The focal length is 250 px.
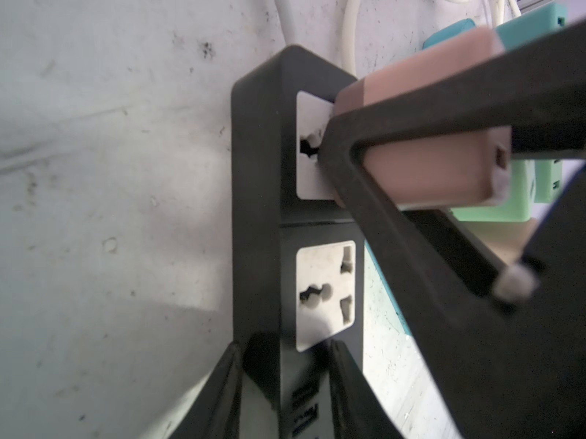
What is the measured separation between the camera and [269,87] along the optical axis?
0.271ft

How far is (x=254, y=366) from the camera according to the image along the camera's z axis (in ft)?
0.302

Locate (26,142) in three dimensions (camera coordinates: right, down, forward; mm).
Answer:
(-69, -19, 62)

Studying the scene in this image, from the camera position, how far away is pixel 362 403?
66 mm

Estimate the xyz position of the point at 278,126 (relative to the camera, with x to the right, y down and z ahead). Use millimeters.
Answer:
(-5, -28, 80)

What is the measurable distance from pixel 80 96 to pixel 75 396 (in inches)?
3.21

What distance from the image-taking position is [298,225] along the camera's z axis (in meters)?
0.086

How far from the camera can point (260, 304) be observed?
0.089 meters

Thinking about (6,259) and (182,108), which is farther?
(182,108)

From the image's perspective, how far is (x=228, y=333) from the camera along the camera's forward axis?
0.339 feet

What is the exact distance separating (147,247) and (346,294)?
0.077 metres

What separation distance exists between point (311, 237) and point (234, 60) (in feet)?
0.240

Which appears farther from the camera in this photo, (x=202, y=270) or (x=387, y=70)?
(x=202, y=270)

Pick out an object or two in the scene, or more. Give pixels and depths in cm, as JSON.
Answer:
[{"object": "free socket", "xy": [318, 262], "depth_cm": 9.2}, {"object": "black power strip", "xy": [257, 212], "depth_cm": 8.8}, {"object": "pink plug", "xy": [432, 167], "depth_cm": 6.2}]

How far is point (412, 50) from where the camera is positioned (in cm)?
19.8

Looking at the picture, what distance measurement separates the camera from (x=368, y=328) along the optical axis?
173 millimetres
